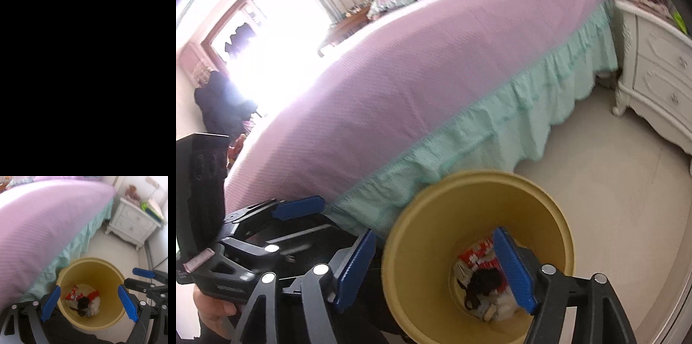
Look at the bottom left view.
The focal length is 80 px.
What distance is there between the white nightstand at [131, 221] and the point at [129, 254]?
37.5 cm.
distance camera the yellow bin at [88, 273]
43.6 cm.
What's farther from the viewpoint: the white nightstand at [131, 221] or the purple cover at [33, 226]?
The white nightstand.
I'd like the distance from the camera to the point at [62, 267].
29.0 cm.
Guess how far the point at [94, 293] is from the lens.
50.2 cm.
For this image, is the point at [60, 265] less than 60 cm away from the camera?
Yes.
